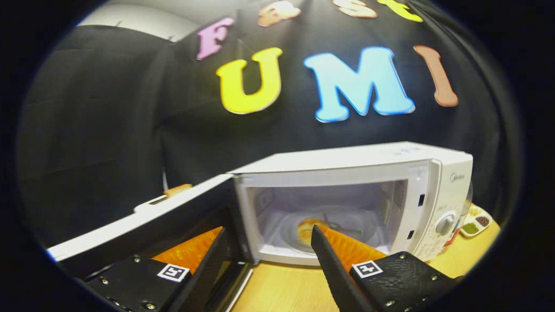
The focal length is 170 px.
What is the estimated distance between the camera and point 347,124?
520 mm

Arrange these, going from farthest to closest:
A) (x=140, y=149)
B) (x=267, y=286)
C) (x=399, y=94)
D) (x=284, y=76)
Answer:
(x=140, y=149) > (x=284, y=76) > (x=399, y=94) > (x=267, y=286)

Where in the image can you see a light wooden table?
[280, 292]

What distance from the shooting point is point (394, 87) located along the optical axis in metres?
0.433

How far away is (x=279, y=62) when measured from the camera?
58.3 cm

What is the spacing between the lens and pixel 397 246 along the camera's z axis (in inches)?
7.92

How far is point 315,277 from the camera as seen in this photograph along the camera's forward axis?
0.233m

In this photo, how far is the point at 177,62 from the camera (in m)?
0.789

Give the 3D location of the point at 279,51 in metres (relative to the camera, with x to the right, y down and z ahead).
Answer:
(0.016, -0.487, 0.579)

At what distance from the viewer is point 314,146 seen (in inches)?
22.44

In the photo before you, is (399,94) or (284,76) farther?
(284,76)

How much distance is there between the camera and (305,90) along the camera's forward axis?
0.560 metres

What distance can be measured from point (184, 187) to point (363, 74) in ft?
2.287

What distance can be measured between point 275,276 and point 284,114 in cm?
54.7

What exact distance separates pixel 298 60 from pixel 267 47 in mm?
168

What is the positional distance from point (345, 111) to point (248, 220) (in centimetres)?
46.6

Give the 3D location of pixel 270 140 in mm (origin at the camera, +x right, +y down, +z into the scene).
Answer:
(-23, -64, 619)

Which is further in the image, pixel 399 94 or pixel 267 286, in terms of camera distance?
pixel 399 94
